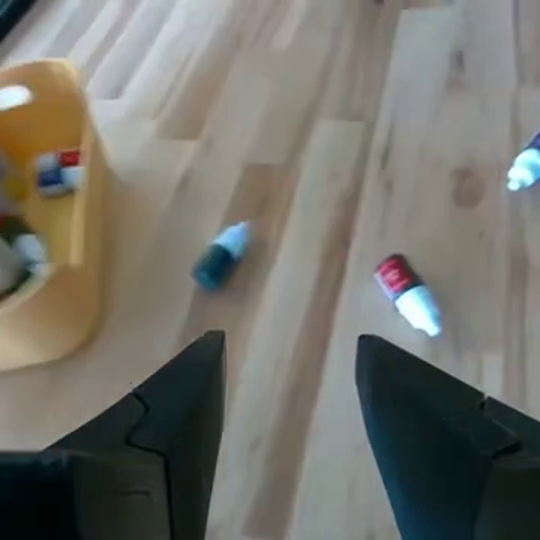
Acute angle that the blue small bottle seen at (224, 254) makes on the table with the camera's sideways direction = 57 degrees
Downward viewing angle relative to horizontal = 56 degrees
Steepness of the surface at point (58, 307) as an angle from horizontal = 80 degrees
